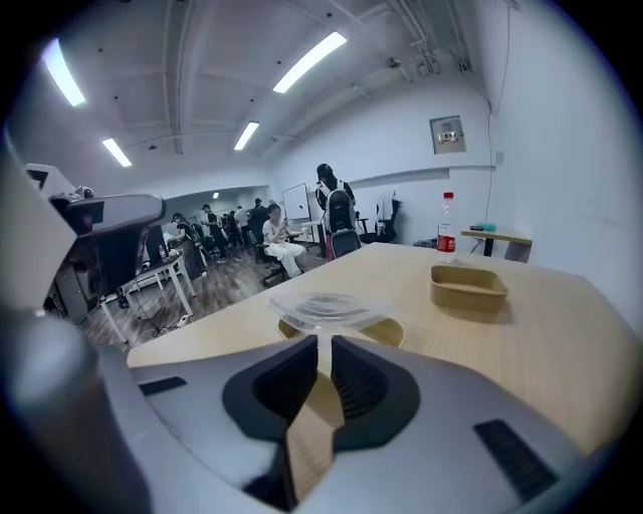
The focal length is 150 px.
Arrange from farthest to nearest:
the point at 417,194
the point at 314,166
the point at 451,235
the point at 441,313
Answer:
1. the point at 314,166
2. the point at 417,194
3. the point at 451,235
4. the point at 441,313

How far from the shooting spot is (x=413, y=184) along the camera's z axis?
2.110m

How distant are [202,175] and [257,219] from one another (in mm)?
3080

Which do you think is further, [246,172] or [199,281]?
[246,172]

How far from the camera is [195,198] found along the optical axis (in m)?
3.782

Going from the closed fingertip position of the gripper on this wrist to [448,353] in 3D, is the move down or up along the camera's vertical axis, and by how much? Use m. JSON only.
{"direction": "down", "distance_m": 0.077}

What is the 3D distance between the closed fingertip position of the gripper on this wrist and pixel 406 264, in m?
0.456

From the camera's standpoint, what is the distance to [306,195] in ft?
12.161

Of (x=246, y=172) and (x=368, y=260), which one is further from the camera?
(x=246, y=172)

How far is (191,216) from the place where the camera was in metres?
3.854

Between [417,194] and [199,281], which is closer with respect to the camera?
[417,194]

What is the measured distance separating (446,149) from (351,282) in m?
2.560

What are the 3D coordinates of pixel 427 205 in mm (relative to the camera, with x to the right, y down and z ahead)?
(1651, -885, 2078)

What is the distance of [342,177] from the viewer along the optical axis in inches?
115.75

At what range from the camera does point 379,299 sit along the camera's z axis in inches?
12.27

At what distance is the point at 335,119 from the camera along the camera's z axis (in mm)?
2458

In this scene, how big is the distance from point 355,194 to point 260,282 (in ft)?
8.151

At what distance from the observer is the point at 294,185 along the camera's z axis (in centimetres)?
406.6

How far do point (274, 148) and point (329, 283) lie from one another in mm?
5136

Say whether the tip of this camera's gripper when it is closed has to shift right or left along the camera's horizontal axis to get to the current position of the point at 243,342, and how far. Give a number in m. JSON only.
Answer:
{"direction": "left", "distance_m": 0.138}

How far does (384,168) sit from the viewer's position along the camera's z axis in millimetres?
2278

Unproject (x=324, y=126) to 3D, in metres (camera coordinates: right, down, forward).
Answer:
(-0.006, -2.934, 2.696)

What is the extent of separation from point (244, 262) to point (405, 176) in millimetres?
3837

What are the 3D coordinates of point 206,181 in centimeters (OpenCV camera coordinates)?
(-334.1, -225.3, 337.8)

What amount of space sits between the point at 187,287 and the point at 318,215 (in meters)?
3.393

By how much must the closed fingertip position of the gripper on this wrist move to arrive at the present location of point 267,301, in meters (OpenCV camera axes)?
(-0.135, 0.051, 0.254)

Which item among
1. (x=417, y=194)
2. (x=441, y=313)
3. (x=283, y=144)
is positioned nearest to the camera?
(x=441, y=313)
